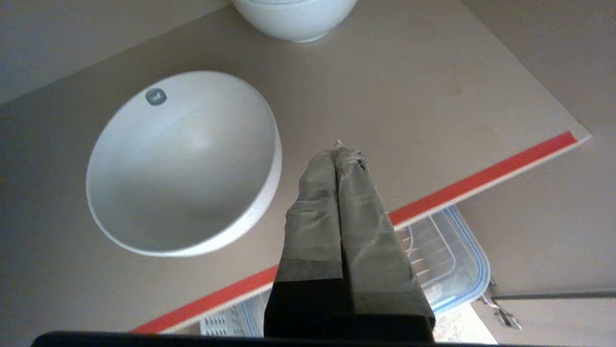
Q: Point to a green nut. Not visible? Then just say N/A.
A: N/A
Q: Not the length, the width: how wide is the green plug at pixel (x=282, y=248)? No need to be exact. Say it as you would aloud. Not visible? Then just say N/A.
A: N/A
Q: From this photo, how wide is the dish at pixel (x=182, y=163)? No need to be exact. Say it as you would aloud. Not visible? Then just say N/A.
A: twelve centimetres
